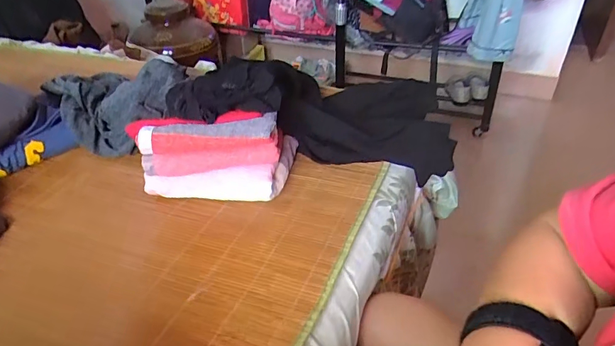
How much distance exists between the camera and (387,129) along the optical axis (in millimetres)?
721

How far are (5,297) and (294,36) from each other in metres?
1.57

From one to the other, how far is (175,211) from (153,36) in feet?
3.87

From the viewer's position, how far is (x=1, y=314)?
49.5 centimetres

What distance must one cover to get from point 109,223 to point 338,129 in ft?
1.23

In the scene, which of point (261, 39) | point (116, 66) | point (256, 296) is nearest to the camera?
point (256, 296)

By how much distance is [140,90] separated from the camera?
72.2 cm

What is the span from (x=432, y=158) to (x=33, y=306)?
0.61m

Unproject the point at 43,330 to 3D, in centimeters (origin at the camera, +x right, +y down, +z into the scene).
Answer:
(-29.4, 17.5, 47.4)

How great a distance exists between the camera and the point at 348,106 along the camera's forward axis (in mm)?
775

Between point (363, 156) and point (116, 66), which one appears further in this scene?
point (116, 66)

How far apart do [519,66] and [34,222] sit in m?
2.03

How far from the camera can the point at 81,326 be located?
0.47 meters

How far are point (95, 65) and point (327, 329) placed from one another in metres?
0.93

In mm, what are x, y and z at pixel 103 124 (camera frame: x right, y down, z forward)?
(-352, -83, 736)

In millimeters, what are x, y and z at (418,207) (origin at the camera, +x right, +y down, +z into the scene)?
(204, 64, 786)

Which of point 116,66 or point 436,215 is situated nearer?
point 436,215

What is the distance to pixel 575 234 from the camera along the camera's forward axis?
30.6 centimetres

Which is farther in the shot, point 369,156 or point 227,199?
point 369,156

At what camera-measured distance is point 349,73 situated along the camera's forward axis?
6.901ft

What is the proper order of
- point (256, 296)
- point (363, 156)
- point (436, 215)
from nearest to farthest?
1. point (256, 296)
2. point (363, 156)
3. point (436, 215)

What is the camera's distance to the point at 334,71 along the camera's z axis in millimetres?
2022

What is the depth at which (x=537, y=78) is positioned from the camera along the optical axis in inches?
81.01
